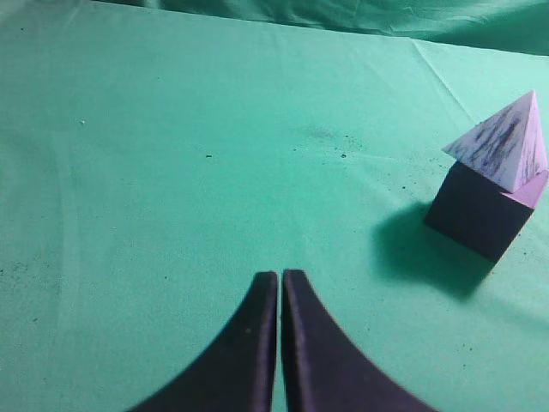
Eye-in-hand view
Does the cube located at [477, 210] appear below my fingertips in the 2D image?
No.
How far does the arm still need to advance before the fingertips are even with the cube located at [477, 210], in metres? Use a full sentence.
Depth-wise, along the approach, the cube located at [477, 210] lies in front of the fingers by 0.186 metres.
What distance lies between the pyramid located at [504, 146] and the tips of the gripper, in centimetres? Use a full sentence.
The gap from the gripper tips to the pyramid located at [504, 146] is around 24.8 centimetres.
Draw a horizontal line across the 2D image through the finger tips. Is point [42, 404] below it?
Yes.
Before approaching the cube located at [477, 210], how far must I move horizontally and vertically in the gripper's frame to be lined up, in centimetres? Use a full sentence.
The sideways and vertical offset from the gripper's axis to the cube located at [477, 210] is 14.5 centimetres to the right and 5.2 centimetres down.
